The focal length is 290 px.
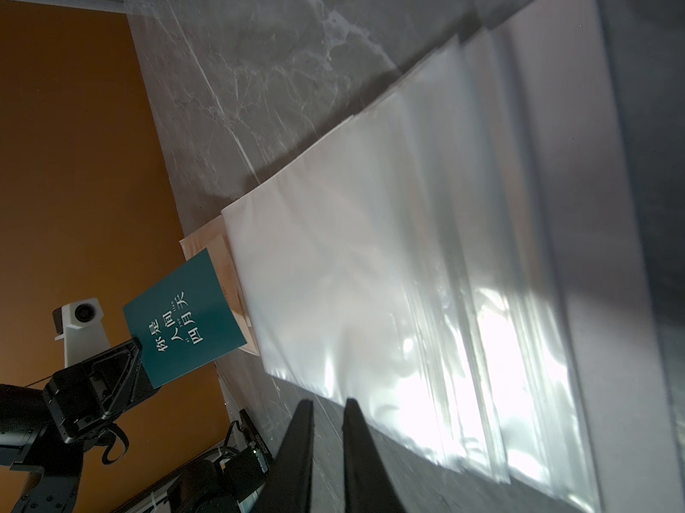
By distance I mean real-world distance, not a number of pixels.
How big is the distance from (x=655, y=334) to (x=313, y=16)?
16.9 centimetres

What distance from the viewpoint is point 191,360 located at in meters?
0.287

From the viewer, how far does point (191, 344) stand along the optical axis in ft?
0.933

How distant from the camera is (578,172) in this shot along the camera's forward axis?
3.12 inches

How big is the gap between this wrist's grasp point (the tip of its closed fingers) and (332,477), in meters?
0.248

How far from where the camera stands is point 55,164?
479mm

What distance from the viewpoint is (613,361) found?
0.085 meters

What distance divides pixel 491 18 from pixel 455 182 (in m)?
0.044

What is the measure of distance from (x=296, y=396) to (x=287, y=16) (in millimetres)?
303

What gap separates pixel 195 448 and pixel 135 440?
0.534 ft

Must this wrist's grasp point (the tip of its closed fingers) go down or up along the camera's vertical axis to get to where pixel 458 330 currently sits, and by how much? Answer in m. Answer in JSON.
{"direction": "up", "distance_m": 0.023}

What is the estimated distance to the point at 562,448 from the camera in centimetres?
10.0

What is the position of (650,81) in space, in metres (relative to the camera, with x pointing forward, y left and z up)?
(0.066, -0.067, 0.036)

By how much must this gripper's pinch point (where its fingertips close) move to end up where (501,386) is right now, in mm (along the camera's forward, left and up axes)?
(12, -62, 5)

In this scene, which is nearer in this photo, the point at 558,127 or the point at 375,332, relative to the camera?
the point at 558,127

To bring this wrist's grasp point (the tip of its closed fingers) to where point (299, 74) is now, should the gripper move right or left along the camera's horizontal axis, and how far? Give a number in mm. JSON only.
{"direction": "left", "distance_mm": 20}

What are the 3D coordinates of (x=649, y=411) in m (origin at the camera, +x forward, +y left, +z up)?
(0.083, -0.082, -0.039)

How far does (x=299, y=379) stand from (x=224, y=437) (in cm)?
80.3

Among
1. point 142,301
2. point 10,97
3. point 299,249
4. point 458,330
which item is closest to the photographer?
point 458,330

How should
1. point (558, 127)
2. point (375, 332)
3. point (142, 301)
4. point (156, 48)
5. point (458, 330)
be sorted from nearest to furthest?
point (558, 127), point (458, 330), point (375, 332), point (142, 301), point (156, 48)

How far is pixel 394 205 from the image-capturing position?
0.117 meters

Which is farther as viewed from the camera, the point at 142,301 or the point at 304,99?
the point at 142,301

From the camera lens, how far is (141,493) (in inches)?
28.06

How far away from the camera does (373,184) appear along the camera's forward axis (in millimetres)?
121

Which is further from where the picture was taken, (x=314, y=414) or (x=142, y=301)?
(x=142, y=301)

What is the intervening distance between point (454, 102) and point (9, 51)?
70.5 centimetres

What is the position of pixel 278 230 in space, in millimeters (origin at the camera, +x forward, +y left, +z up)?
(187, 43, 16)
